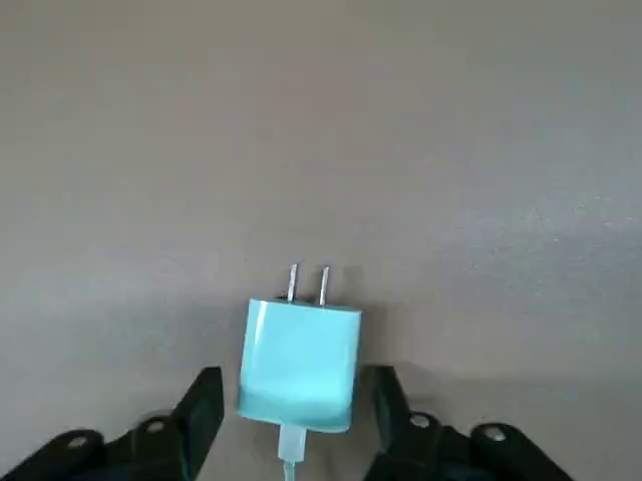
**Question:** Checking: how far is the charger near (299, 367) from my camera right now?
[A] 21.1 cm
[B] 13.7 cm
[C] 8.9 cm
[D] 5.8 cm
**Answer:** B

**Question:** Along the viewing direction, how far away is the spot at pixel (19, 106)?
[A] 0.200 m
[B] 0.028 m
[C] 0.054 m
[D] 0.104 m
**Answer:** A

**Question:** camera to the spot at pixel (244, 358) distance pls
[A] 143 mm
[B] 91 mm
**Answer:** A

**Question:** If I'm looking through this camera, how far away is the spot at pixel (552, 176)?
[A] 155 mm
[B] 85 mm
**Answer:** A

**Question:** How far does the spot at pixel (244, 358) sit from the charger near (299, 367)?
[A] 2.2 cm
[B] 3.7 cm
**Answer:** A

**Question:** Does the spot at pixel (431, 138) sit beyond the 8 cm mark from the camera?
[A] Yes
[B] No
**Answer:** A

